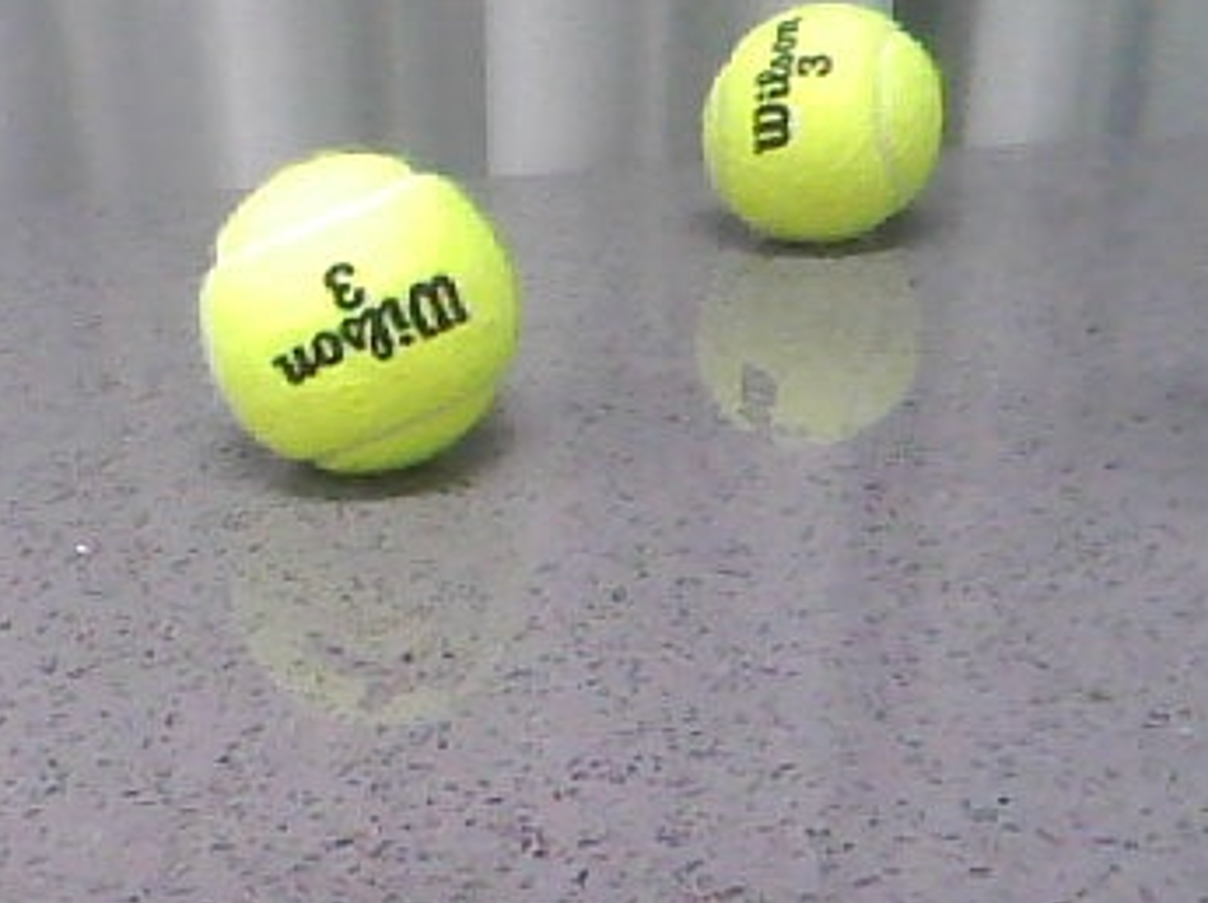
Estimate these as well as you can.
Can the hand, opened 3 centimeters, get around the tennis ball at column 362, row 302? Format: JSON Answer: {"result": false}
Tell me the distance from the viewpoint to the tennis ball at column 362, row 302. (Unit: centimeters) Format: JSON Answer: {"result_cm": 34.6}
